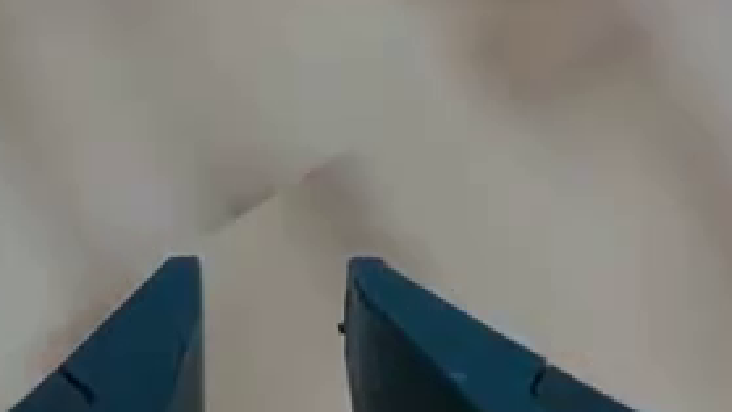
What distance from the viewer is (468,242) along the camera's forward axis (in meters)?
0.259

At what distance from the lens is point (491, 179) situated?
261 millimetres

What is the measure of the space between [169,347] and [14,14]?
0.197 m

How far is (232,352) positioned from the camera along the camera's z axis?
247 mm

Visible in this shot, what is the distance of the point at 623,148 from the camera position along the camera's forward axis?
0.268 meters

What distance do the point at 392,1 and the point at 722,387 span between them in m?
0.146

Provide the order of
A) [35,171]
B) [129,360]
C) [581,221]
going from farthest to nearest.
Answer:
[581,221]
[35,171]
[129,360]

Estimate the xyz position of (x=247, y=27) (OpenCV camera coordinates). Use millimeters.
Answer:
(-35, -53, 251)

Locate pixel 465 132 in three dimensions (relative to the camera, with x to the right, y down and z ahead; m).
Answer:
(0.028, -0.022, 0.261)

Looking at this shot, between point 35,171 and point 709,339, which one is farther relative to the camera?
point 709,339

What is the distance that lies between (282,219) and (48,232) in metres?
0.068

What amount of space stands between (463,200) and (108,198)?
0.104 metres

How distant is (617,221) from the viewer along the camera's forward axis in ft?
0.875

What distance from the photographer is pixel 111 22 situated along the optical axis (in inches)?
9.63

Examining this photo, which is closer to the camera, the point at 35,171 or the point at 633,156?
the point at 35,171

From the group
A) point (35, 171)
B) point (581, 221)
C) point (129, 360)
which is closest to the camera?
point (129, 360)

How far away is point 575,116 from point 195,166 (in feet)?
0.372

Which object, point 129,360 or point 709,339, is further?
point 709,339

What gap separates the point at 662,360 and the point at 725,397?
0.80 inches

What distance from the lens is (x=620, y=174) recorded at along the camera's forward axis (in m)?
0.267

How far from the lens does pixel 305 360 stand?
0.250 meters

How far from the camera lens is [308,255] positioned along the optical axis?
251 mm

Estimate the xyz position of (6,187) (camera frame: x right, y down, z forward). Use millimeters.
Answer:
(-105, -5, 238)
